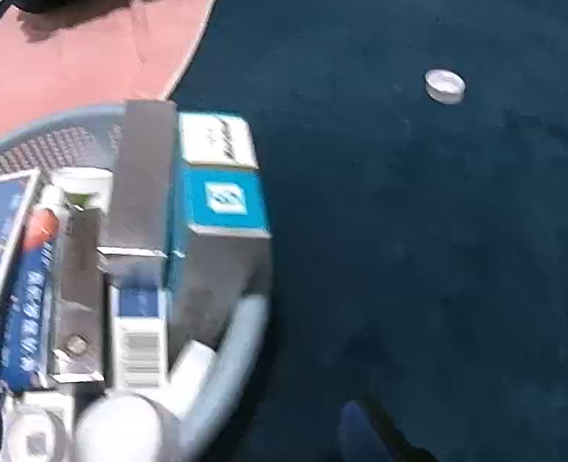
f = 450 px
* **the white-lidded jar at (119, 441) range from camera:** 131 mm
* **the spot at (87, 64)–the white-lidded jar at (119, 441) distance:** 454 mm
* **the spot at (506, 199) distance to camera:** 263 mm
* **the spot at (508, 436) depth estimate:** 182 mm
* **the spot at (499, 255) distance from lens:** 240 mm
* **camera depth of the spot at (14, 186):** 200 mm
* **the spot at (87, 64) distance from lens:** 460 mm
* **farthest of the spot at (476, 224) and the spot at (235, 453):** the spot at (476, 224)
